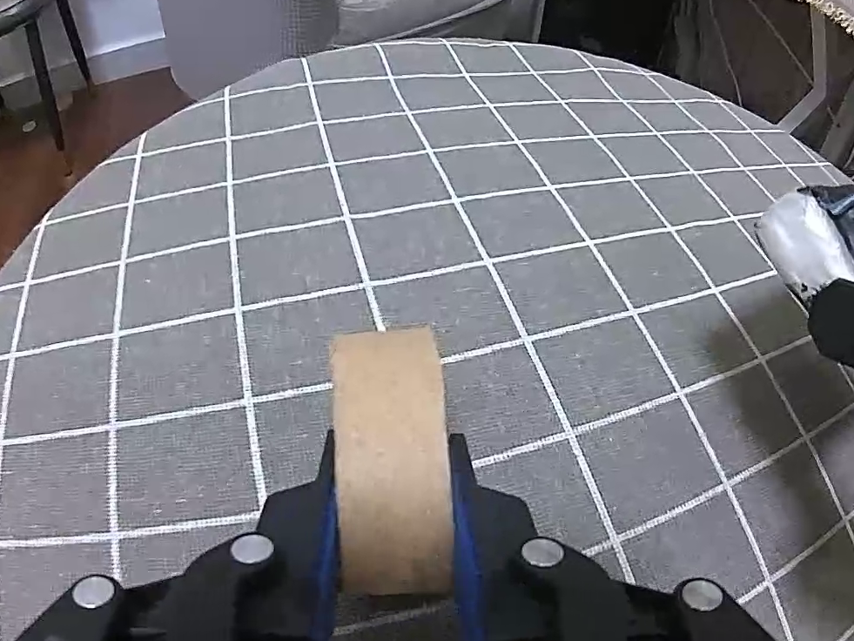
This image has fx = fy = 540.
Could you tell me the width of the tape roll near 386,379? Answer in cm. About 2.0 cm
